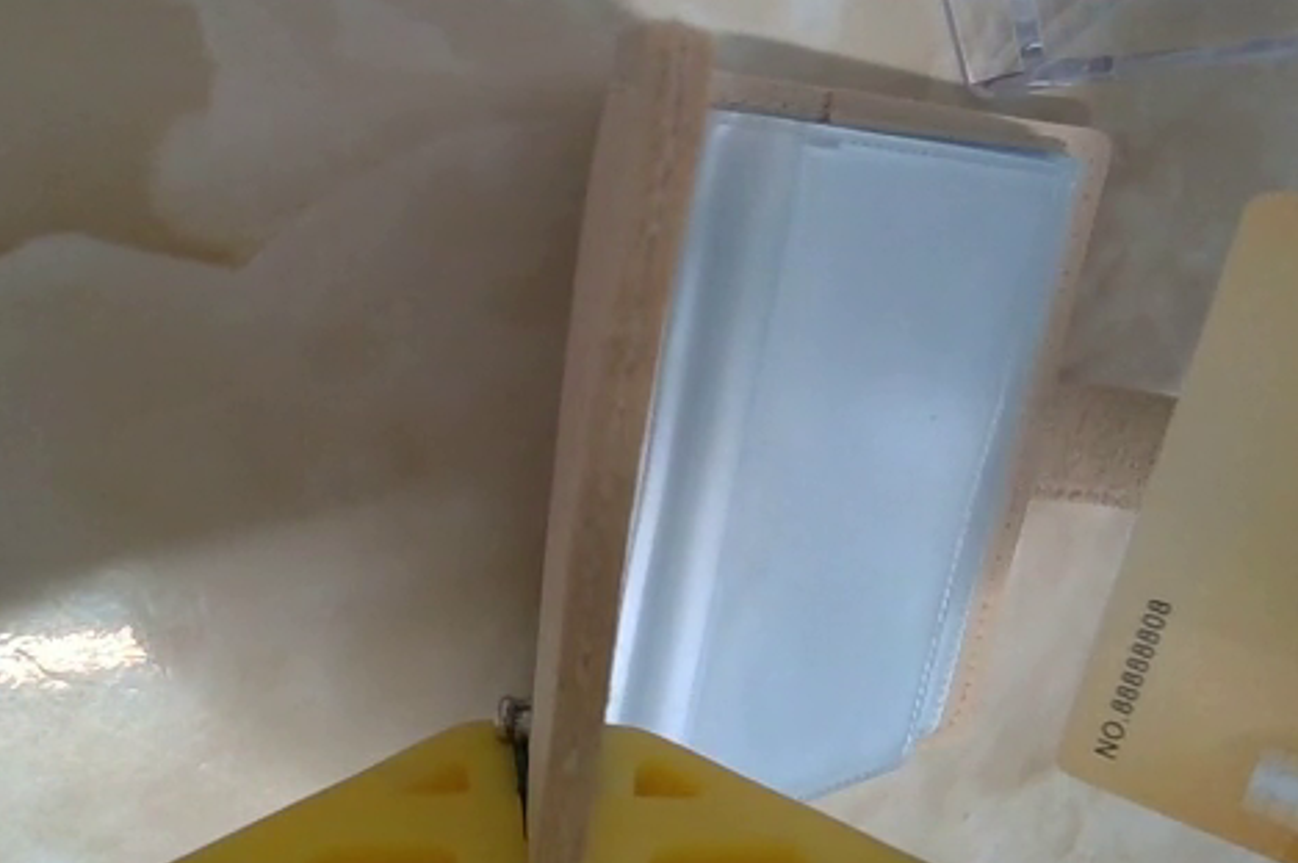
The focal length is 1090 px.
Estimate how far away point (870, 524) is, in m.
0.154
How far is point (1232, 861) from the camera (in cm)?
29.6
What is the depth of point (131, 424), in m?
0.105
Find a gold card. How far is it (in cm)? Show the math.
Position in the image: (1266, 681)
Endpoints: (1253, 203), (1253, 850)
Size in the image = 850 - 203 = 647 px
Actual size ≈ 8.6 cm
Distance = focal length · actual size / size in the image = 1090 · 8.6 / 647 = 14.5 cm
